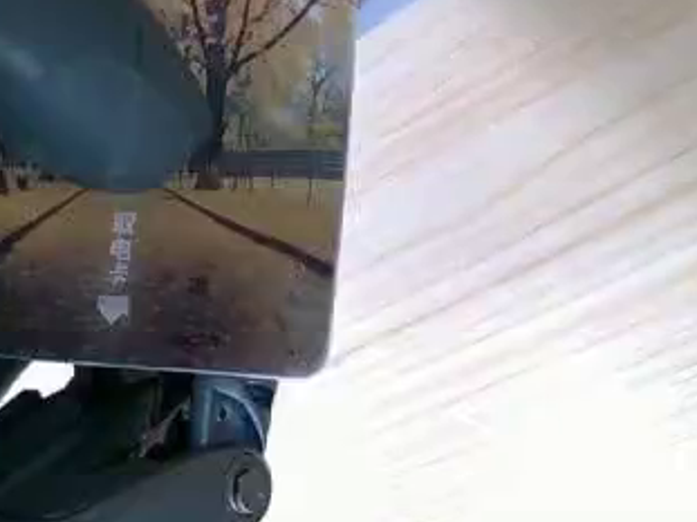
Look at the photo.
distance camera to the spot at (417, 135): 18.0cm.
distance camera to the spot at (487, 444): 25.3cm.
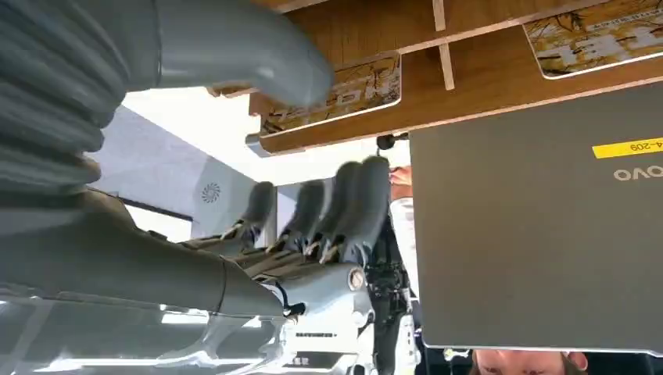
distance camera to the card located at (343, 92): 12.7cm.
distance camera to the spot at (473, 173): 28.1cm.
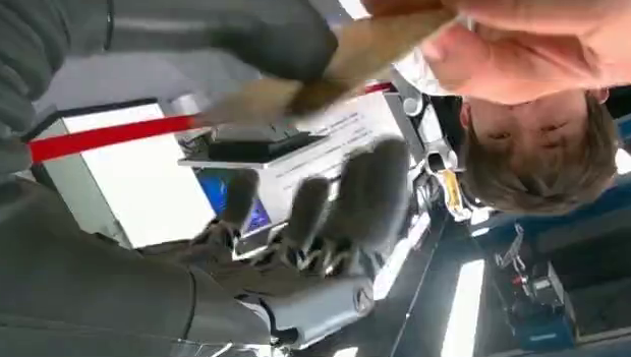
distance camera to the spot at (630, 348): 179.1cm.
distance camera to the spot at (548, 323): 198.8cm.
